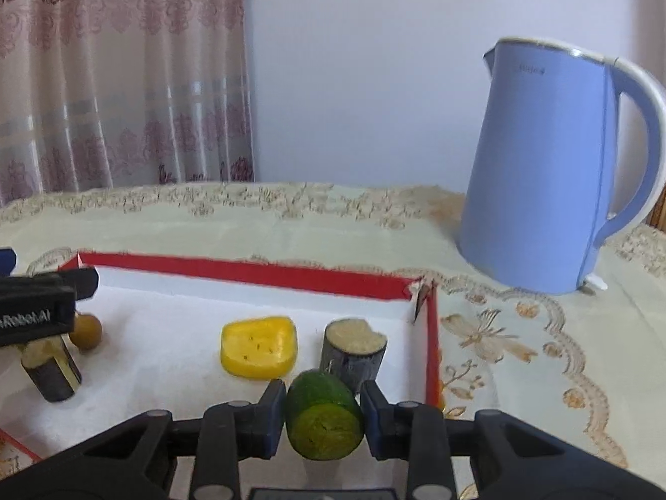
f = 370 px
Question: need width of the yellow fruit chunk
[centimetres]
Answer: 4.8 cm

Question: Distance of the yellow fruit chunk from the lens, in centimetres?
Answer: 21.5 cm

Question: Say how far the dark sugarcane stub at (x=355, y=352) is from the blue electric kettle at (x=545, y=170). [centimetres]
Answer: 23.0 cm

